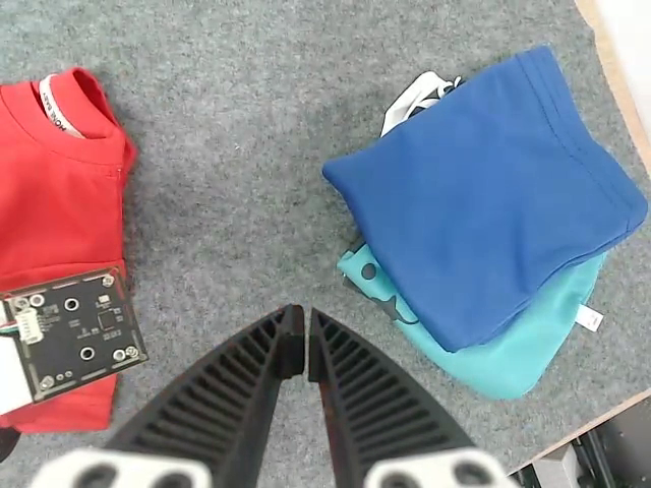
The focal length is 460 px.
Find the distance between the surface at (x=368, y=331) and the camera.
31.7 centimeters from the camera.
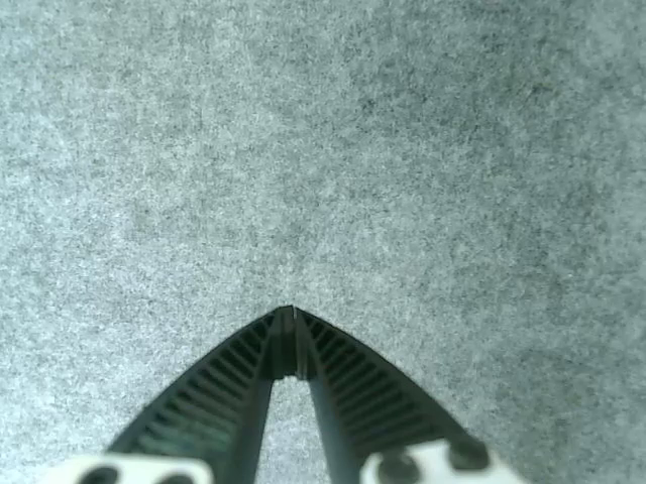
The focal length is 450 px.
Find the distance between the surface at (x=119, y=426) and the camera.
23.7 centimeters from the camera.
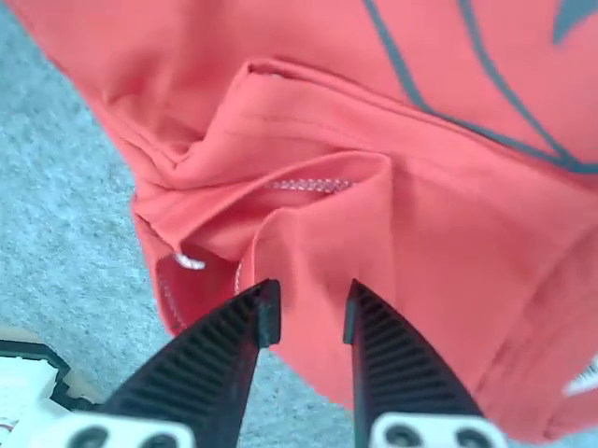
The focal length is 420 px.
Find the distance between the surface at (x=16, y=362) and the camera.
22.2 centimeters from the camera.
